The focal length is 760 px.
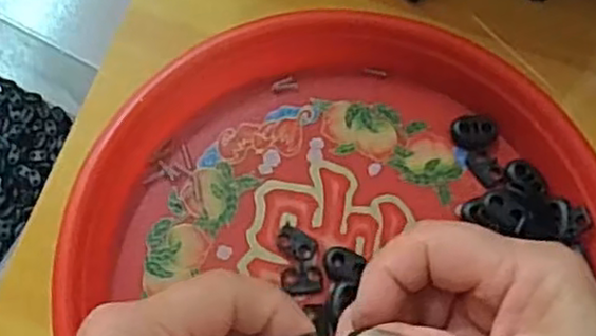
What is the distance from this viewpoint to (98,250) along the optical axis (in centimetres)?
32.2

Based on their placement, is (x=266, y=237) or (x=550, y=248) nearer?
(x=550, y=248)

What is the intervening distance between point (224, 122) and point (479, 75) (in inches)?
4.74

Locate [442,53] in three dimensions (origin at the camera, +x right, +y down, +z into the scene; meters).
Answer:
(0.067, -0.054, 0.362)

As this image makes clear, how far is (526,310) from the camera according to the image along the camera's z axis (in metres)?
0.243

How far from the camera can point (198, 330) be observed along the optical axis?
23.5cm

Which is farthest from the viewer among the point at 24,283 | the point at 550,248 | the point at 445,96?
the point at 445,96

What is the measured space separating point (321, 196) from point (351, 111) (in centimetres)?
4.4

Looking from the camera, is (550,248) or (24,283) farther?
(24,283)

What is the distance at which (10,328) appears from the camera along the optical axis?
32.2cm

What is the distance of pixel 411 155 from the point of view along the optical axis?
0.361 m

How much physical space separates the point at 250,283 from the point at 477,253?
7.4 centimetres

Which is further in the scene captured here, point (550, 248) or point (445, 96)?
point (445, 96)

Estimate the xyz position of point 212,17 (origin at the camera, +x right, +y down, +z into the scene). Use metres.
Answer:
(-0.042, -0.075, 0.374)

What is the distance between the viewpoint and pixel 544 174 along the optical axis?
35.6 centimetres

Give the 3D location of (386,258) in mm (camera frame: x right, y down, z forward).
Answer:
(29, 30, 259)

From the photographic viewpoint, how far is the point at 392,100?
36.9 centimetres

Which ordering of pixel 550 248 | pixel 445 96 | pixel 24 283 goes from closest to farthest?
pixel 550 248 < pixel 24 283 < pixel 445 96

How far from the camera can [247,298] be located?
0.245 meters

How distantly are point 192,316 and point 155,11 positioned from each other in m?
0.189

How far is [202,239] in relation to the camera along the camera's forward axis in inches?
13.41

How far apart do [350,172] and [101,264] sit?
0.390ft

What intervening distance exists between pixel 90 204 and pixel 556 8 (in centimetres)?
25.1
